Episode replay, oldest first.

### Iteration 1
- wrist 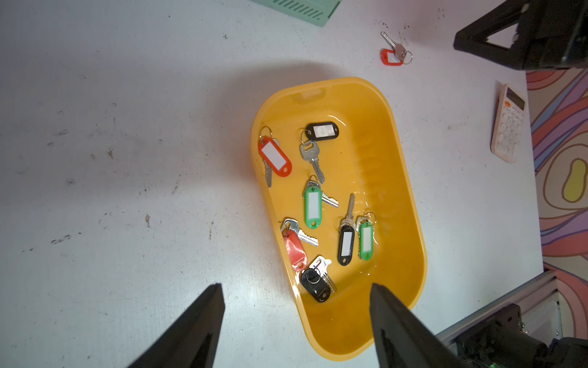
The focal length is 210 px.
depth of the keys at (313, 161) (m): 0.255

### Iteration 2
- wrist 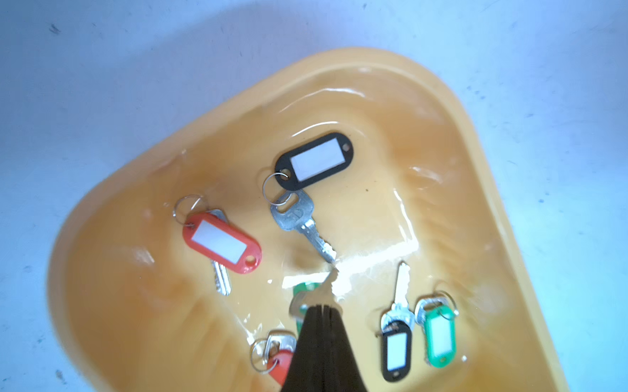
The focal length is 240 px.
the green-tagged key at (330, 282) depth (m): 0.160
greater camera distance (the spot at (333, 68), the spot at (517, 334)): spot at (517, 334)
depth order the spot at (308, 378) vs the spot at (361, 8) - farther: spot at (361, 8)
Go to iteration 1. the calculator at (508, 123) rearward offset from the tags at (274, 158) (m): 0.192
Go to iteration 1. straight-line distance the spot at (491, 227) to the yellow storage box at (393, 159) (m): 0.346
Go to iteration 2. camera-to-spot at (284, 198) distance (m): 0.145
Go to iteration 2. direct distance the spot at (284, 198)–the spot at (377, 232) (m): 0.065
